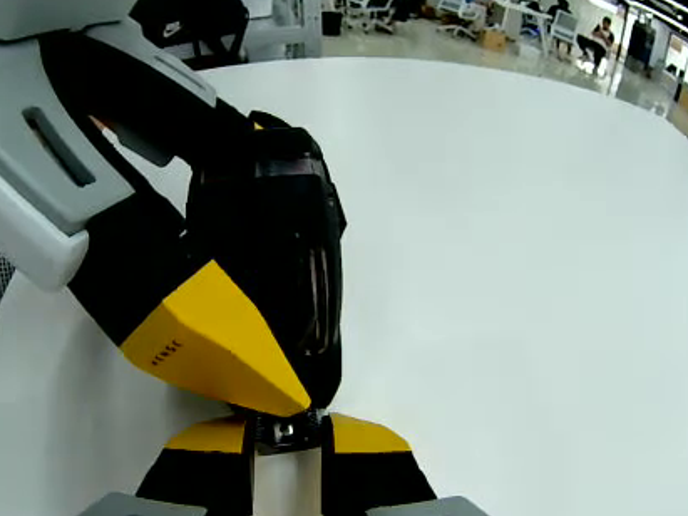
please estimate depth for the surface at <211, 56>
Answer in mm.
770 mm.
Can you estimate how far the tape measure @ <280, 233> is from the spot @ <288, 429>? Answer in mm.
72 mm.
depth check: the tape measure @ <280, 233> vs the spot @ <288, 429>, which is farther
The spot @ <288, 429>.
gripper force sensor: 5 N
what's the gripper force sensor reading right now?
it's reading 5 N.
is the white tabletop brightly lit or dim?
it's brightly lit, so the surface looks almost plain white.
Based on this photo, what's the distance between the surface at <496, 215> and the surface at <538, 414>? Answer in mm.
134 mm.
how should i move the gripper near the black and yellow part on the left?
move slowly and gently so the gripper doesn't bump or pinch it.
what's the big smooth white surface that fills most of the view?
it looks like a white tabletop with a curved edge.
